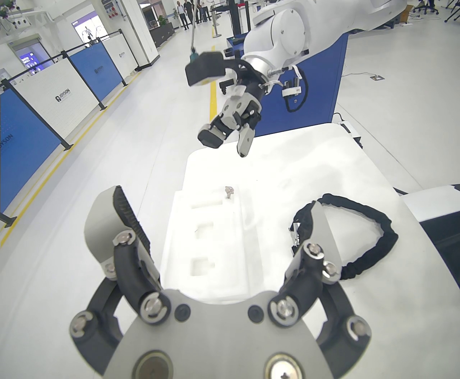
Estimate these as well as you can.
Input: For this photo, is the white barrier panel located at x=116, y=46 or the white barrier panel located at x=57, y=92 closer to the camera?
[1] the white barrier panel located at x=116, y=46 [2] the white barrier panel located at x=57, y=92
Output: 2
